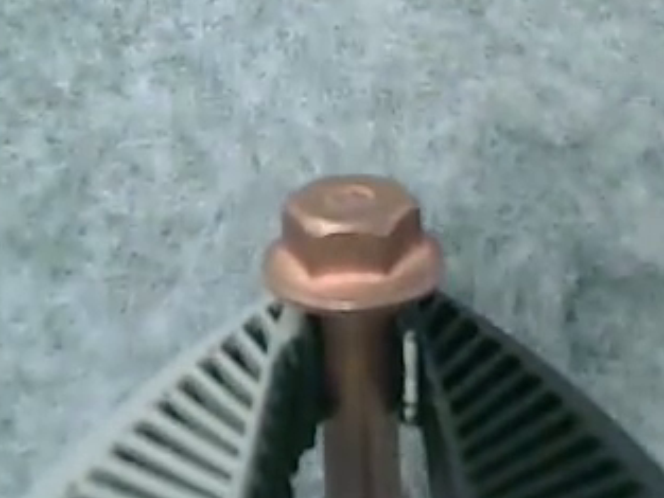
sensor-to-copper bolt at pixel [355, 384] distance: 12.2 cm.
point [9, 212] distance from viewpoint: 18.9 cm.
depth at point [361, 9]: 21.0 cm.
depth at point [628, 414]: 17.9 cm.
